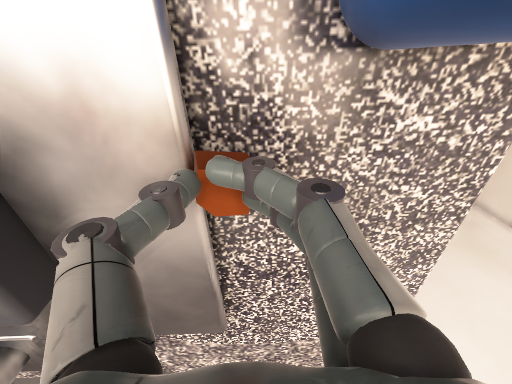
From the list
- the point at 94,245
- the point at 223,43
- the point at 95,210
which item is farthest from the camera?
the point at 95,210

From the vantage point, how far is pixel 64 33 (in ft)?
0.342

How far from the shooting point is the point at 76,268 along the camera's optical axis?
0.062 metres

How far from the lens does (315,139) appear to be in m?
0.154

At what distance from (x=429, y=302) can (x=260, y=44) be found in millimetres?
950

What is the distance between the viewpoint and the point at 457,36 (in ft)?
0.226

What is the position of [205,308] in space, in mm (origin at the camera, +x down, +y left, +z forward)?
(128, 56, 234)

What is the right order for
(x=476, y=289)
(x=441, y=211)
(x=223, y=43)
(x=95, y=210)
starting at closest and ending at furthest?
1. (x=223, y=43)
2. (x=95, y=210)
3. (x=441, y=211)
4. (x=476, y=289)

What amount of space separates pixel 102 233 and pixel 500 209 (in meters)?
1.597

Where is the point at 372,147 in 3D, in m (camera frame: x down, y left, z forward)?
(-0.033, -0.087, 0.158)

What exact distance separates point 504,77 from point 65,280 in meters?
0.245

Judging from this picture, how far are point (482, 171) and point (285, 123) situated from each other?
0.167 m

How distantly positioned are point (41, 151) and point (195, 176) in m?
0.105

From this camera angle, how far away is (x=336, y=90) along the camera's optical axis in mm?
137

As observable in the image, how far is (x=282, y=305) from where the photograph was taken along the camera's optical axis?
10.51 inches

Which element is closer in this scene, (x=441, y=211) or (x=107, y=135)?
(x=107, y=135)

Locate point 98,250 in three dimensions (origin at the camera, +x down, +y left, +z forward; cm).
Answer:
(1.9, 5.1, 6.8)

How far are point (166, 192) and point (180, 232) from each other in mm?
84

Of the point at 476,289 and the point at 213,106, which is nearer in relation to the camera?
the point at 213,106

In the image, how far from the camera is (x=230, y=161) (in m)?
0.104

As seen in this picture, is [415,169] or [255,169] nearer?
[255,169]

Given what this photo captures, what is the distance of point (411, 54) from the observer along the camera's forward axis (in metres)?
0.128

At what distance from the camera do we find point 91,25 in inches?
4.05
